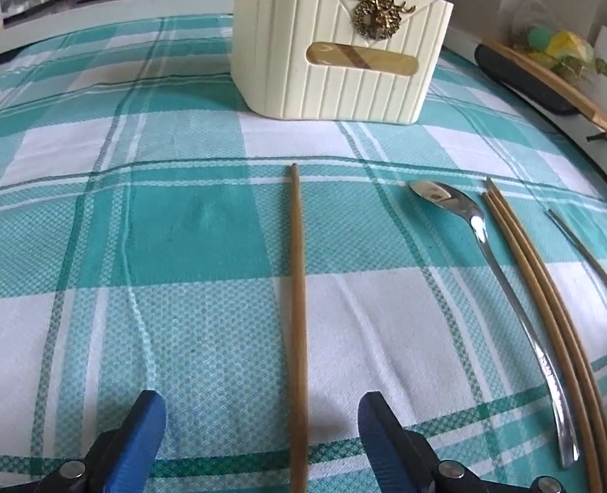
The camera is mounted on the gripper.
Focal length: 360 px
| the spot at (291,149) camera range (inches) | 9 |
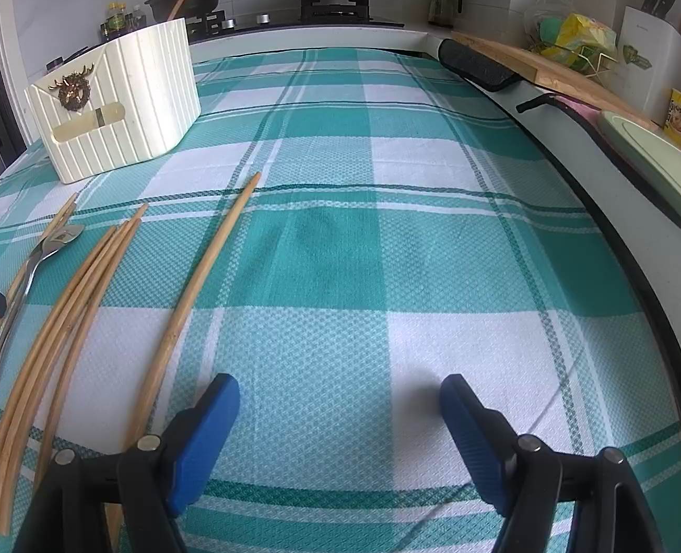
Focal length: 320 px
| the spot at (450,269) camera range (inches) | 6 |
